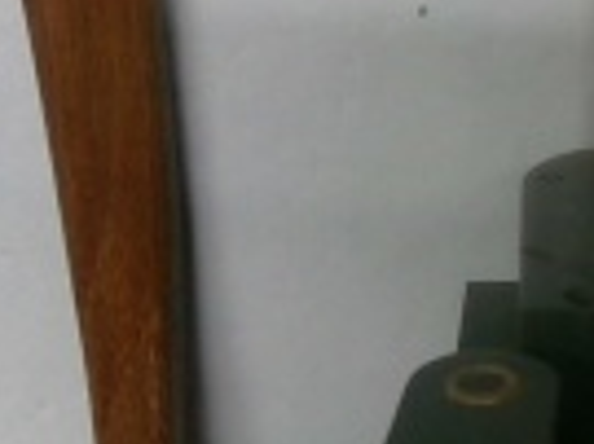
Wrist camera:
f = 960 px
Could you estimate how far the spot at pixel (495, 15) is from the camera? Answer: 0.102m.
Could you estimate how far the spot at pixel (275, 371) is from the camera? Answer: 0.120m.
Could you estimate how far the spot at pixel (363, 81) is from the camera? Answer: 0.108m.
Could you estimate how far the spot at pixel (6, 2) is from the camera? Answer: 0.118m.
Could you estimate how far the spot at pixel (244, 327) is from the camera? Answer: 0.120m.
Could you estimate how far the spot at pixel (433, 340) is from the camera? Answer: 0.114m.
